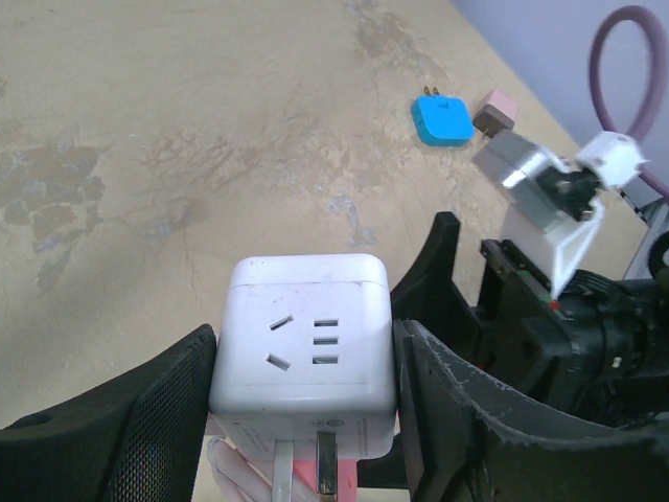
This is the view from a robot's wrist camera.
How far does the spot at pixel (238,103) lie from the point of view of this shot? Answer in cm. 41.0 cm
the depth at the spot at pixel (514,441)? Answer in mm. 65 mm
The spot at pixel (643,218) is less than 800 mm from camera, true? yep
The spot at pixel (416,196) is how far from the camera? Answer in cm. 45.4 cm
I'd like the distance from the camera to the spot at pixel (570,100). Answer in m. 0.613 m
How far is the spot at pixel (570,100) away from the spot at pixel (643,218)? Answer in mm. 188 mm
